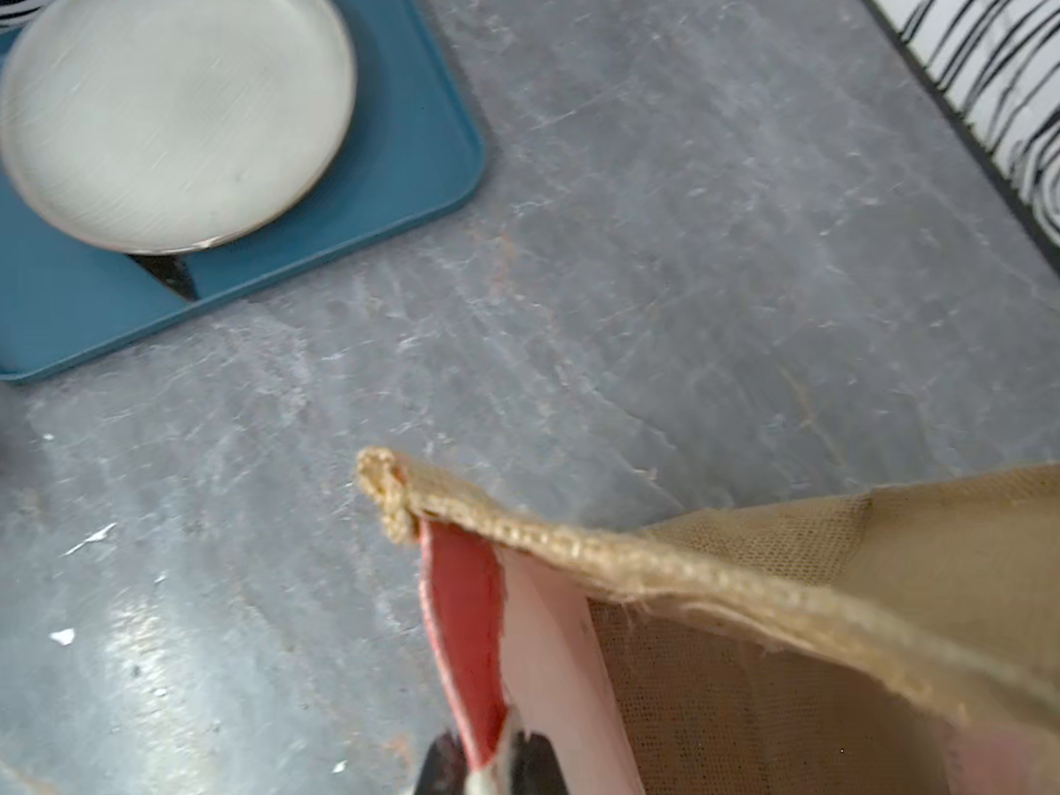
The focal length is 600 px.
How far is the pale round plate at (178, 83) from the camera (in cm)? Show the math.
Actual span ≈ 20.5 cm
Edge pixels: (11, 181), (341, 17)
Apparent span = √((341 − 11)² + (181 − 17)²) = 369 px
Depth = focal length × actual span / apparent span = 600 × 20.5 / 369 = 33.3 cm
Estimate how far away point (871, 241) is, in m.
0.351
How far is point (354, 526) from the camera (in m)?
0.307
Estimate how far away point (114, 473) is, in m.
0.314
